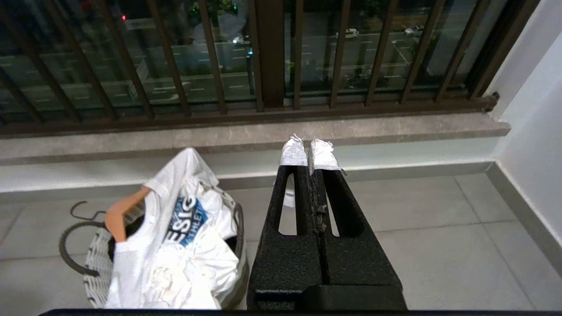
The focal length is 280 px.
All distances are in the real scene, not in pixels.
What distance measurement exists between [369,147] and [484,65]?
0.460 metres

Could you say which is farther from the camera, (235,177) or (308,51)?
(235,177)

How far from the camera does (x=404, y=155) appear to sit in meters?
1.108

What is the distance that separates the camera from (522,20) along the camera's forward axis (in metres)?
0.833

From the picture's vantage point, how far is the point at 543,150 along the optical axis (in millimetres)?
947

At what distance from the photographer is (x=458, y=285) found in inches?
35.87

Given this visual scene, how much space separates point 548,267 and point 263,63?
1.173 meters

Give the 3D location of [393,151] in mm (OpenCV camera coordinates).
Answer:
(422, -21, 1088)

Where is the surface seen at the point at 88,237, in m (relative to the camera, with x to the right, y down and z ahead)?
(-0.727, 0.301, 1.048)

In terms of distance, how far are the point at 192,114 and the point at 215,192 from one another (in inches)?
14.27

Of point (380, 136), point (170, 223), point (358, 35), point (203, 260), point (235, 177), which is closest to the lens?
point (203, 260)

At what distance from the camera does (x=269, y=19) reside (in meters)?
0.787

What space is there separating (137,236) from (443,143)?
1.070m

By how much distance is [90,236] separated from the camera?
1.051 metres

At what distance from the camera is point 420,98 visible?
1010 mm

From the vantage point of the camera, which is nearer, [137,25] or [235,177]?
[137,25]

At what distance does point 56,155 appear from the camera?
3.134 ft

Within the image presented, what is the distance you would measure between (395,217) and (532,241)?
1.580 ft

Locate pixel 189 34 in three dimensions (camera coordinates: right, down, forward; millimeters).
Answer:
(-273, -356, 826)

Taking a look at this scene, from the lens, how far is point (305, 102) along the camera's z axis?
1.001 m

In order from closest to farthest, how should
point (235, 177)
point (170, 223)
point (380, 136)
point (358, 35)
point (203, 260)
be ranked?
point (203, 260) < point (170, 223) < point (358, 35) < point (380, 136) < point (235, 177)

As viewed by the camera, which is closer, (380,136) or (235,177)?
(380,136)

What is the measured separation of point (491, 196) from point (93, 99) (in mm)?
1528
